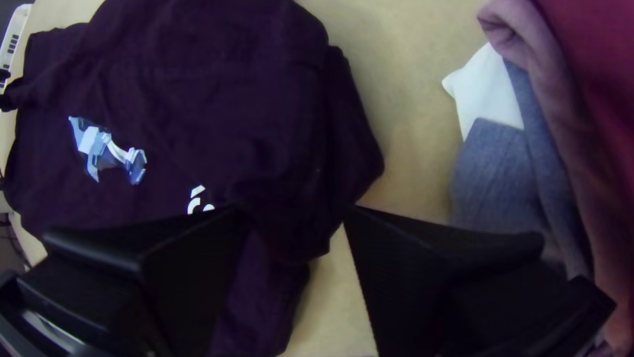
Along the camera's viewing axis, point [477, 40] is 0.13 m out.
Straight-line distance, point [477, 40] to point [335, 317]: 0.21 m.
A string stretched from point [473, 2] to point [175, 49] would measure 0.20 m.
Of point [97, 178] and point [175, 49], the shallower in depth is point [175, 49].
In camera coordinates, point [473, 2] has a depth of 0.13 m.
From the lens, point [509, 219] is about 0.10 m away.
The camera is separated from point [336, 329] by 0.16 m.
